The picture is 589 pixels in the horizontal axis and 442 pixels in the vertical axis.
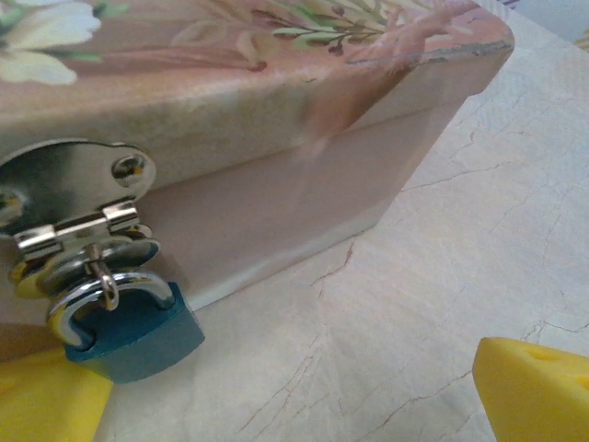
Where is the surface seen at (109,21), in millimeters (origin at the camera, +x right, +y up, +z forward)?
(-29, 32, 57)

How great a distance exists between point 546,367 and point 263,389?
2.88 inches

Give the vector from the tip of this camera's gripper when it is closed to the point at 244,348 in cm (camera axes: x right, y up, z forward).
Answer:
(-1.5, -0.5, 2.2)

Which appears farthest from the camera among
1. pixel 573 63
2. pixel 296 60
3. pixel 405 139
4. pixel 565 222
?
pixel 573 63

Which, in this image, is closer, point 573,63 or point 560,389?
point 560,389

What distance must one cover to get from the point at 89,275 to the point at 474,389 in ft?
0.42

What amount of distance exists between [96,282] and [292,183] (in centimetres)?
4.7

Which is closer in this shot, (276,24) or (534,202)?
(276,24)

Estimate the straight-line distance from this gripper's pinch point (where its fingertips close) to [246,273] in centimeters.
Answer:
3.3

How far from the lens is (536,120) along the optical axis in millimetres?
264

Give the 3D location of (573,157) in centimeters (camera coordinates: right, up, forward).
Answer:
(19.4, 4.4, 24.4)

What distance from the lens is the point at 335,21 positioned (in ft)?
0.24

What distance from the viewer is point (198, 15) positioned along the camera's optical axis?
6.4 cm

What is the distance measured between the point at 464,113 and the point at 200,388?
0.23 m

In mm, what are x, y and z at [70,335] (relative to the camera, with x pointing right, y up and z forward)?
(-41, -21, 66)

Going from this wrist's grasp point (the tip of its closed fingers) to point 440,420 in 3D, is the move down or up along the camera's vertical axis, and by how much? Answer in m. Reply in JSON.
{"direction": "down", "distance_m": 0.029}

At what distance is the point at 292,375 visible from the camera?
11.3 centimetres

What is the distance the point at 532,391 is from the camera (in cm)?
7.3

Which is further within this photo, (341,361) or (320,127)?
(341,361)

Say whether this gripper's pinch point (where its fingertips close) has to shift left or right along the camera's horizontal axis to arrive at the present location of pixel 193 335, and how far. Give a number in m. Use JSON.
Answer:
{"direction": "left", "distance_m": 0.025}

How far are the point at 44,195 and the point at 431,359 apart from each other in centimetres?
12.7

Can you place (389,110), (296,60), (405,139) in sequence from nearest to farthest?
(296,60)
(389,110)
(405,139)

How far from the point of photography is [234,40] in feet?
0.20

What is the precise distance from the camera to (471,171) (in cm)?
20.3

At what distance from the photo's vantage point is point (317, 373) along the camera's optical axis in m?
0.12

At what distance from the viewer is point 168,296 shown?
0.253ft

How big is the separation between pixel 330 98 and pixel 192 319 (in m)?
0.06
